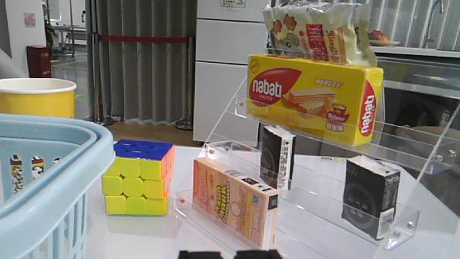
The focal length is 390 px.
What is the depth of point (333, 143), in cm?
49.1
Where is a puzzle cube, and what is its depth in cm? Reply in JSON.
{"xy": [136, 183], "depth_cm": 56.4}
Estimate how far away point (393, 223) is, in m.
0.381
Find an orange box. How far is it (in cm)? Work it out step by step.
Position in the image: (325, 100)
Endpoints: (308, 132), (316, 62)
Size in pixels = sqrt((316 - 308)^2 + (132 - 62)^2) = 70 px
True size ≈ 8.8 cm
Depth = focal length * true size / size in pixels = 390 * 8.8 / 70 = 49.0 cm
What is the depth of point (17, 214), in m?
0.180
